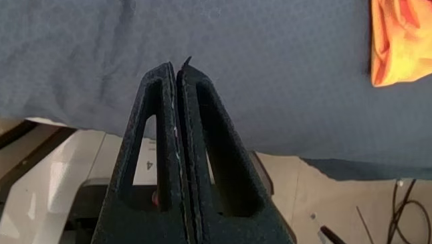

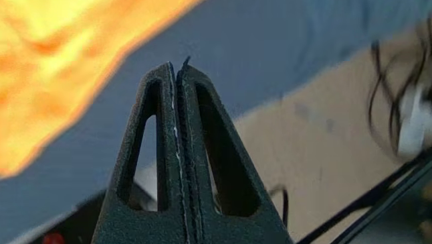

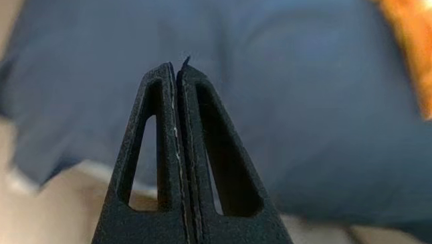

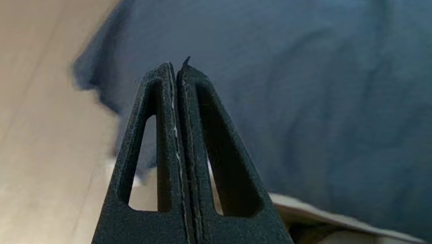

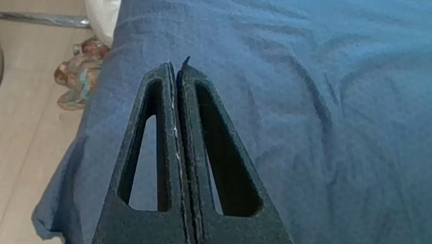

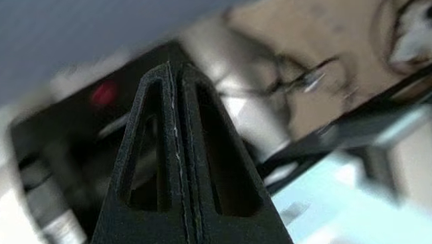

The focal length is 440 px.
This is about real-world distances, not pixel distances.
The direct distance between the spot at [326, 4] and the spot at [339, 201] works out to 82.4 cm.
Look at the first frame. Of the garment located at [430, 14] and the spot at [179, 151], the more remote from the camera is the garment located at [430, 14].
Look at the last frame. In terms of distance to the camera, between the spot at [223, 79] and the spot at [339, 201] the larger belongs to the spot at [223, 79].
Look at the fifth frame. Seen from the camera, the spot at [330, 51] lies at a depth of 41.2 cm.
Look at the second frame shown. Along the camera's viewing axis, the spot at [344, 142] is 110.8 cm out.
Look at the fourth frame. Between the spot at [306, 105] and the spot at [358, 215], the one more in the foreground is the spot at [306, 105].
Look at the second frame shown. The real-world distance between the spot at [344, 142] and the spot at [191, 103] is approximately 104.5 cm.
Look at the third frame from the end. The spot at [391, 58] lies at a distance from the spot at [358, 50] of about 2.6 cm.
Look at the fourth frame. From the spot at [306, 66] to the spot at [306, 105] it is 6.1 cm.
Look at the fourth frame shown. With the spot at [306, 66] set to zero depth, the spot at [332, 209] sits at 15.3 cm.
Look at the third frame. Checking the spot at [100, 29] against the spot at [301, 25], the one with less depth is the spot at [100, 29].
